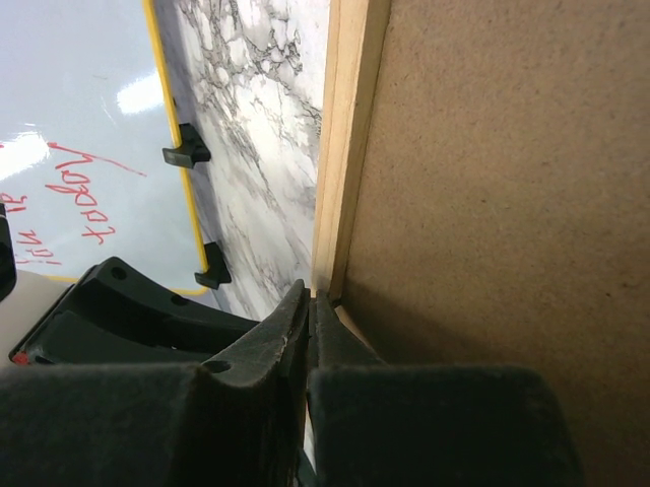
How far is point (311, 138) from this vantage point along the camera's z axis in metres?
0.16

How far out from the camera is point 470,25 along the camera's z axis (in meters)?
0.07

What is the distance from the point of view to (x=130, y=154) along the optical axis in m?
0.37

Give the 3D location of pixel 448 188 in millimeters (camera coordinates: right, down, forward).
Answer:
(28, -14, 92)

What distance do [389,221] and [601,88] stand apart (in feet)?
0.21

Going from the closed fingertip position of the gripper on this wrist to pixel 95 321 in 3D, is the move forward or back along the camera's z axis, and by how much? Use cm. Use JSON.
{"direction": "forward", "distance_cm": 3.7}

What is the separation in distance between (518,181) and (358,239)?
2.66 inches

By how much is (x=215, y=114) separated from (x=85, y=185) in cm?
19.6

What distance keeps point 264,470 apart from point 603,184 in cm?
7.0

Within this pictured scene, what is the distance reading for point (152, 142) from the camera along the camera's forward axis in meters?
0.36

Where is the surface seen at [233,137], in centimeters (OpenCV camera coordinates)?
(-6.3, -7.3, 26.4)

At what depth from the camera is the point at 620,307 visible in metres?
0.07

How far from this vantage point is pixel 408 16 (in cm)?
8.6

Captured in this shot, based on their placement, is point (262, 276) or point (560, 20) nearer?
point (560, 20)

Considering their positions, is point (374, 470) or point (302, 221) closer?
point (374, 470)

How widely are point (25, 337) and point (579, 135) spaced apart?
0.21m

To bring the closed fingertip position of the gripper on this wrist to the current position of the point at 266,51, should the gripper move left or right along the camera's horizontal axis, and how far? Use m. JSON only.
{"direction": "left", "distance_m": 0.021}

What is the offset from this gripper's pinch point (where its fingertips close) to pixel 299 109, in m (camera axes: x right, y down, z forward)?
(-0.006, -0.074, 0.009)

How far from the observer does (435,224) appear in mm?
100

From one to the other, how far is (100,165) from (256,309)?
8.07 inches

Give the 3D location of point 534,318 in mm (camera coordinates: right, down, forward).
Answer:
(42, 15, 81)

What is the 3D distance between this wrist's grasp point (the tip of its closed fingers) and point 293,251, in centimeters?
7.5

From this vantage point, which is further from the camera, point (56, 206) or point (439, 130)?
point (56, 206)

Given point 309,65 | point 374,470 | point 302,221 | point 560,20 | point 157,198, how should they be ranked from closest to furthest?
point 374,470, point 560,20, point 309,65, point 302,221, point 157,198

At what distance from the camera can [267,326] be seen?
104 mm

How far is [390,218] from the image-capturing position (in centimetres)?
11.6

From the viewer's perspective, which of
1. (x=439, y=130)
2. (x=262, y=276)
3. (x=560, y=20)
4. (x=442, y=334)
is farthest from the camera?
(x=262, y=276)
